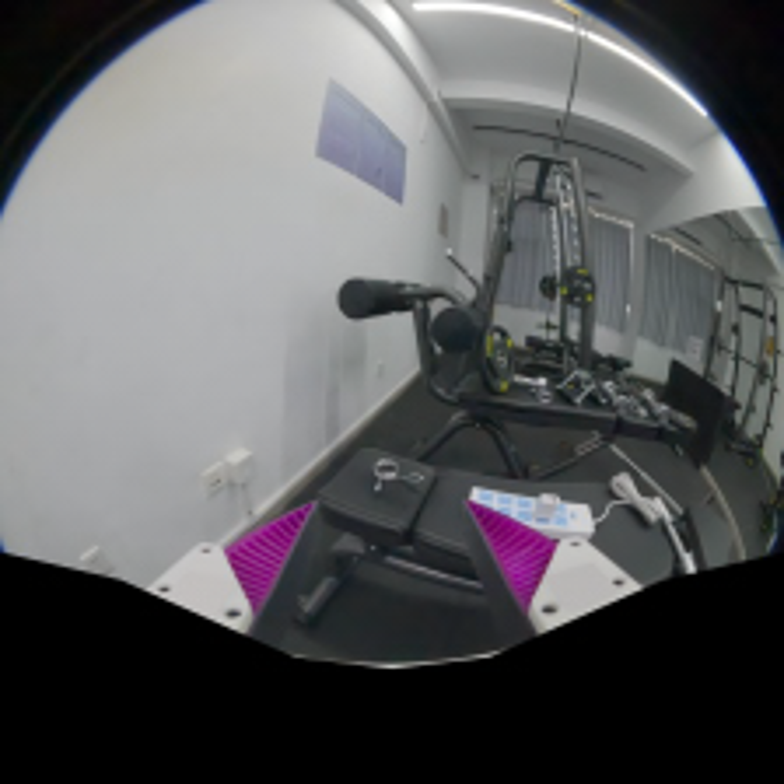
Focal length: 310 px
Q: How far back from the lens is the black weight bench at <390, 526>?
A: 23.3 inches
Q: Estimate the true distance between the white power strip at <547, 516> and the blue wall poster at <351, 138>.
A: 62.9 inches
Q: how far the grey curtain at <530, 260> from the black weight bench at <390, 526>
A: 178.9 inches
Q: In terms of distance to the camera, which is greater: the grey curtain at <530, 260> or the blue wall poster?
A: the grey curtain
